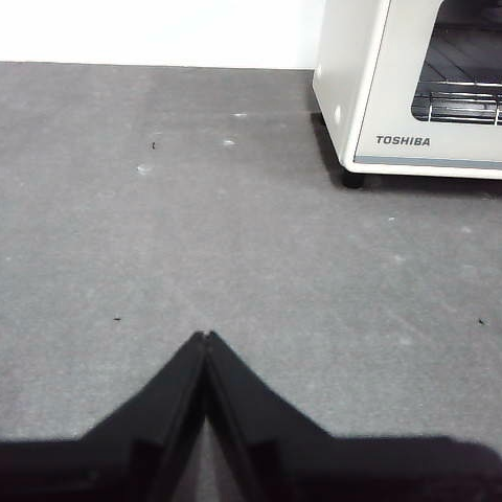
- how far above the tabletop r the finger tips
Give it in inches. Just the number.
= 4.0
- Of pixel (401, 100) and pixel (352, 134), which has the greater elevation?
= pixel (401, 100)
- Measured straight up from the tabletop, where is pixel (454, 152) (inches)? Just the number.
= 1.7
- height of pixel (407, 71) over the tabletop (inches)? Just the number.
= 4.0
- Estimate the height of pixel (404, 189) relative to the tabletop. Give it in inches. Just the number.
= 0.0
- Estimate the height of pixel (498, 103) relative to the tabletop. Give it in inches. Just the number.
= 3.3
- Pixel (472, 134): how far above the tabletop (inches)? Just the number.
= 2.3
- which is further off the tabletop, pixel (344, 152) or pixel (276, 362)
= pixel (344, 152)
